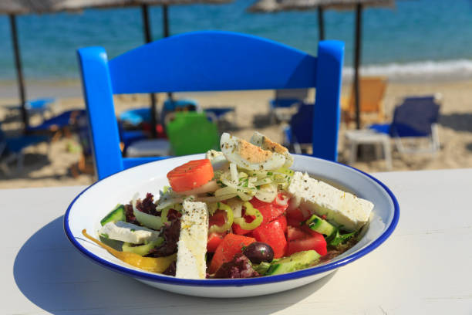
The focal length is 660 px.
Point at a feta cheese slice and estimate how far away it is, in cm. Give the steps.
Pixel: (330, 201)
Endpoints: (290, 182), (368, 220)
Apparent span = √((368 - 290)² + (220 - 182)²) = 87 px
Real span ≈ 6.6 cm
Depth = focal length · real span / apparent span = 660 · 6.6 / 87 = 50.1 cm
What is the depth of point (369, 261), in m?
0.51
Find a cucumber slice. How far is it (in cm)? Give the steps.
Pixel: (293, 262)
Endpoints: (265, 272), (318, 254)
Apparent span = √((318 - 265)² + (272 - 254)²) = 56 px
Real span ≈ 3.9 cm
Depth = focal length · real span / apparent span = 660 · 3.9 / 56 = 46.0 cm
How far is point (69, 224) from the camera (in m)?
0.49
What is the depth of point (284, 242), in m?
0.49
